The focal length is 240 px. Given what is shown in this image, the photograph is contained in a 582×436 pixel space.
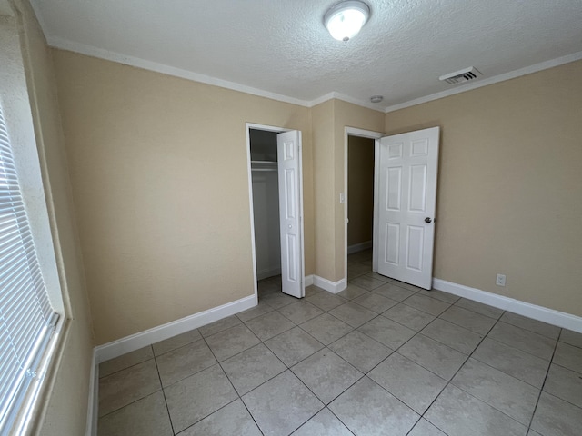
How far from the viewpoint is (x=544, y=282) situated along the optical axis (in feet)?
7.73

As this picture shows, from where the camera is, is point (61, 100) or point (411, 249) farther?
point (411, 249)

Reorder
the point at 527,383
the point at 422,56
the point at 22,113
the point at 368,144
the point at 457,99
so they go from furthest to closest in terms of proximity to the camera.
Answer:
1. the point at 368,144
2. the point at 457,99
3. the point at 422,56
4. the point at 527,383
5. the point at 22,113

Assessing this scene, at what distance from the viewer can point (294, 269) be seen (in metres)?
2.99

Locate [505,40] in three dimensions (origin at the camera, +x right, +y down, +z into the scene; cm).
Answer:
(165, -137, 181)

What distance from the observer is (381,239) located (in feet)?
11.8

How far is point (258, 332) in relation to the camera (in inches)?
92.0

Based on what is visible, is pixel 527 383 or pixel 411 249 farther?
pixel 411 249

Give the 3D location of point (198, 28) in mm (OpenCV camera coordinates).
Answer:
(-632, -1299, 1611)

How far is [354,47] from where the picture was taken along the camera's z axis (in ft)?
6.13

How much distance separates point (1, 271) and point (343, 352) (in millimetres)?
2134

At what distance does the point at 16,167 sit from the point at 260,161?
2.47 m

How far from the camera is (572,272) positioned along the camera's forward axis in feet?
7.23

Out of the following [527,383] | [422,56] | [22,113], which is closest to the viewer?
[22,113]

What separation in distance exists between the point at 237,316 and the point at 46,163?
6.83 ft

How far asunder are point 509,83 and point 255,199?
3149mm

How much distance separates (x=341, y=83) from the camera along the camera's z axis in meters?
2.54

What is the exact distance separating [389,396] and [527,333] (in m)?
1.66

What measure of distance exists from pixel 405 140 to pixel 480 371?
2577 mm

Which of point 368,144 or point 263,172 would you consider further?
point 368,144

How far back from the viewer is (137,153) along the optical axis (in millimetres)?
2002

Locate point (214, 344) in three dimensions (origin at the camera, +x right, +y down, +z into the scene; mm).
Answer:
(-713, 1177, 2182)

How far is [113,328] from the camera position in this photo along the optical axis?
6.62ft
